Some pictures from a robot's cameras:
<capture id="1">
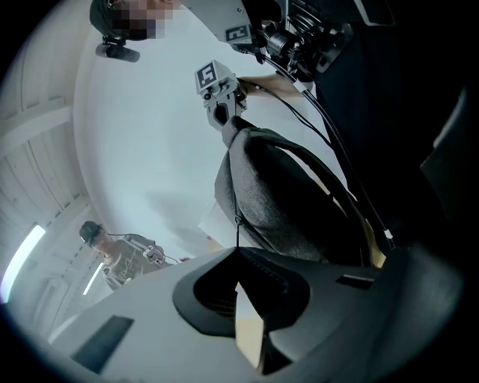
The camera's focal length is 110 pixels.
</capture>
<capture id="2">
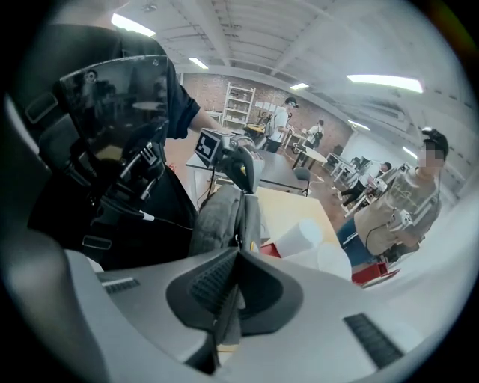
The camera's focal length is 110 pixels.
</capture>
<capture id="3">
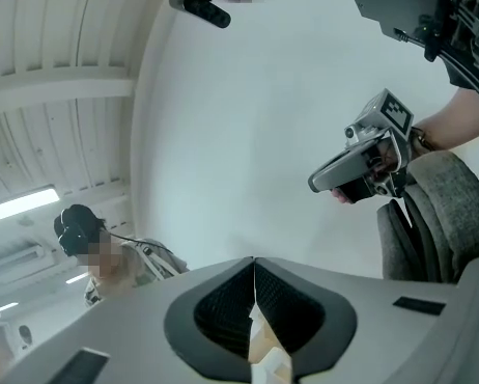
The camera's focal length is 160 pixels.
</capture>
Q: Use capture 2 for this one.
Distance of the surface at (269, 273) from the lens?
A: About 6.4 cm.
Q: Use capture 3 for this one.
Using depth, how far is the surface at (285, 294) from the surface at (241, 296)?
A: About 3.0 cm, straight-line.
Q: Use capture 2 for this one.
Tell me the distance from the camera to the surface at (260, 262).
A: It's roughly 7.7 cm from the lens.
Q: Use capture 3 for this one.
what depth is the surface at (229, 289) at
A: 8.1 cm or so.
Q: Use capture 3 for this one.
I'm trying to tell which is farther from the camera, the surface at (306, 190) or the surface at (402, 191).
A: The surface at (306, 190) is further away.
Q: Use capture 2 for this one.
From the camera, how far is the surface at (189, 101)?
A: 29.5 cm, roughly.
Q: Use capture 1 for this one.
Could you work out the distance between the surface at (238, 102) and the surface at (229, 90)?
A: My estimate is 3.3 cm.
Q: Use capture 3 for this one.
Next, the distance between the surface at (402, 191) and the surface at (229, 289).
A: They're about 26.4 cm apart.
